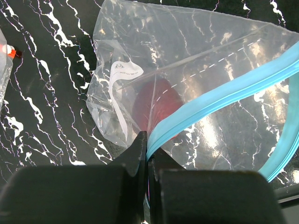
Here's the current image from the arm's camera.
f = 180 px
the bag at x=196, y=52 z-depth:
29 centimeters
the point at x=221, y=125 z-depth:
31 centimeters
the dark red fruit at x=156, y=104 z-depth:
29 centimeters
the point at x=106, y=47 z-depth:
30 centimeters
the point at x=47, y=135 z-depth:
34 centimeters
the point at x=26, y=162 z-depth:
36 centimeters
